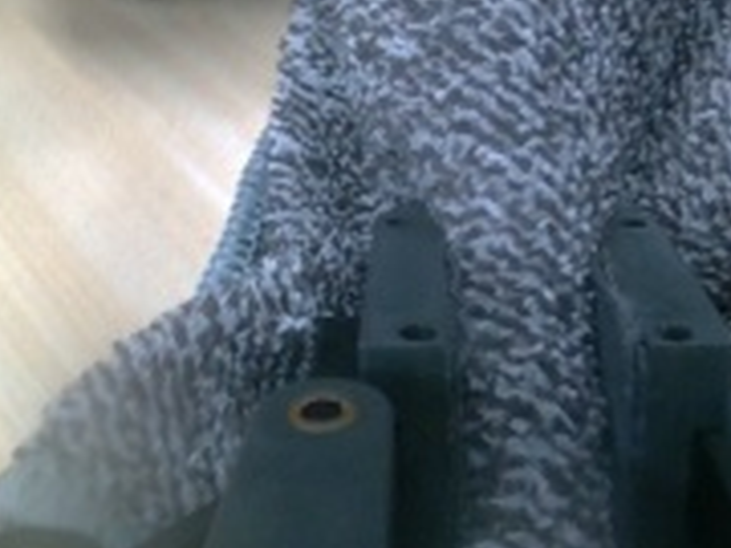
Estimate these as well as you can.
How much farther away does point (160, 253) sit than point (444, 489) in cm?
9.1 cm
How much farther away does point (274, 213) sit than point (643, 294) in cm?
2.6 cm
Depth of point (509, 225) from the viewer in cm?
7.7 cm
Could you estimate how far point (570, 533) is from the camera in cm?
6.9 cm
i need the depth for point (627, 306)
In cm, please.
6.8 cm
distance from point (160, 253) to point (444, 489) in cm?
10.2 cm
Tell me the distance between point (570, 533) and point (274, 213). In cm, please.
4.5 cm
